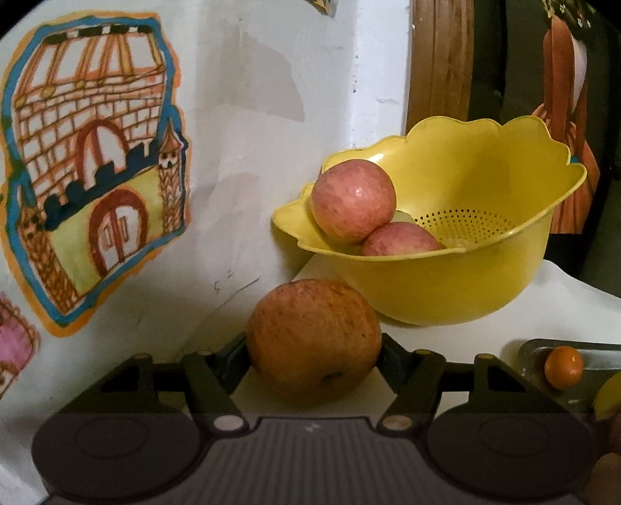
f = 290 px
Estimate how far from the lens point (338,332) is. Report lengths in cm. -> 12.4 cm
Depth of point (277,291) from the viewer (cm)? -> 14.2 cm
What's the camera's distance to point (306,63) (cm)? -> 18.4 cm
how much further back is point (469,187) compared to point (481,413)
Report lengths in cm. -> 18.0 cm
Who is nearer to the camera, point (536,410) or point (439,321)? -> point (536,410)
